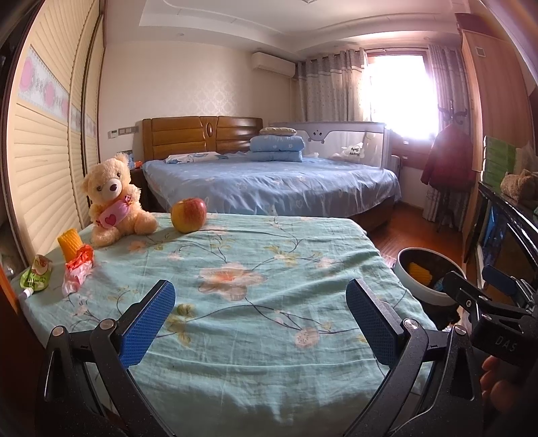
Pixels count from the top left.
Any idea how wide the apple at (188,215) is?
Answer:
9.1 cm
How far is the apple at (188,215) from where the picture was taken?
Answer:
46.4 cm
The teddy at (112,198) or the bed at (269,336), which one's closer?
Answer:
the bed
